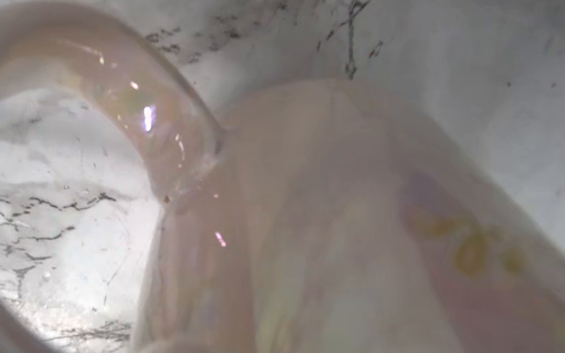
How far does the surface at (52, 287) lie from the point of view of this shot? No need to be exact. -> About 14 cm.
Camera-to-surface at (400, 5) range? No need to be exact. -> About 15 cm.
Estimate the distance between the camera and the surface at (315, 34). No need to be exact. -> About 14 cm.
quick q: the surface at (502, 72) farther from cam than the surface at (126, 6)? Answer yes or no. -> Yes.
